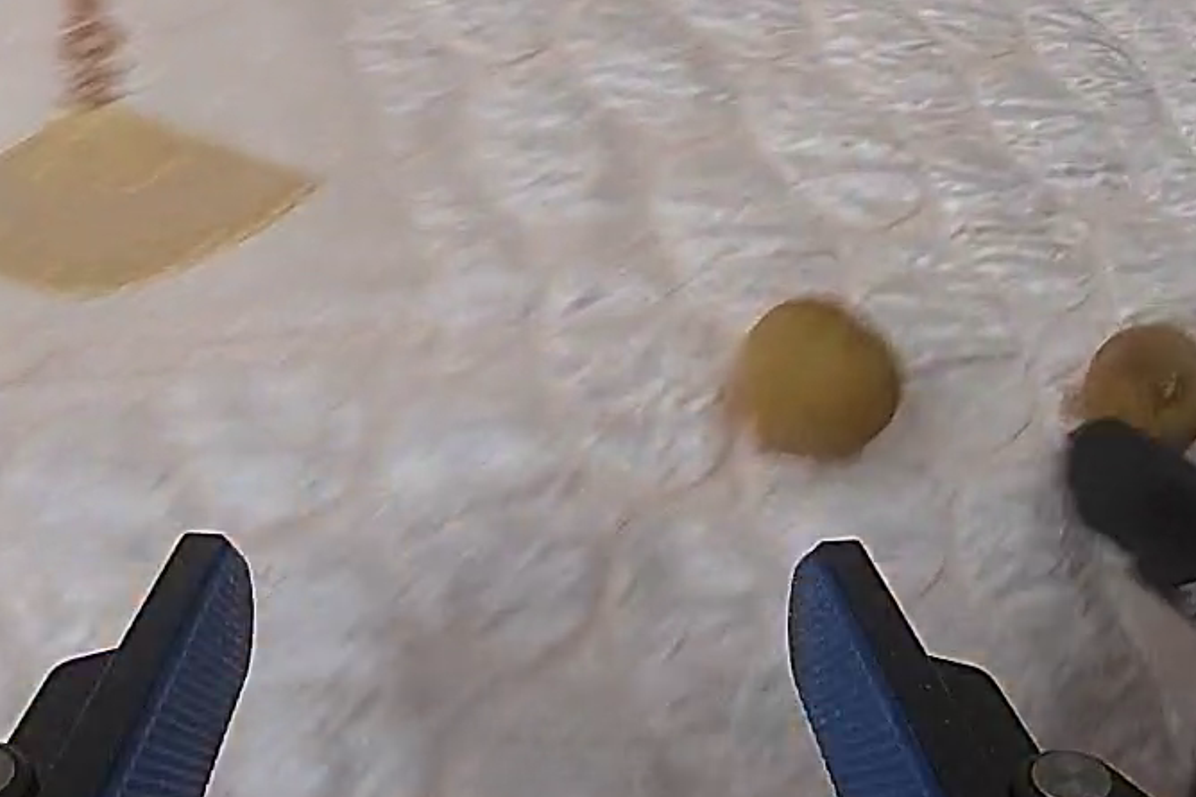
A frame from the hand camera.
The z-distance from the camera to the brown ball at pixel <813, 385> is 6 in.
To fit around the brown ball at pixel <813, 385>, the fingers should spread 1 in.
